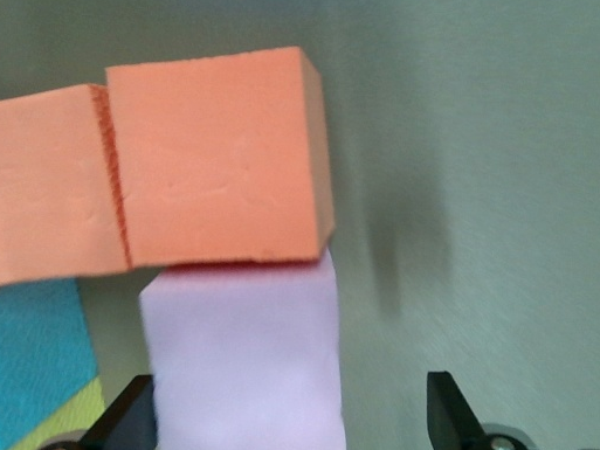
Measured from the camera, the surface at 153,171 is 136 millimetres away.
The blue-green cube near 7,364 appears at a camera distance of 174 millimetres.
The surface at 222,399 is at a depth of 143 millimetres.
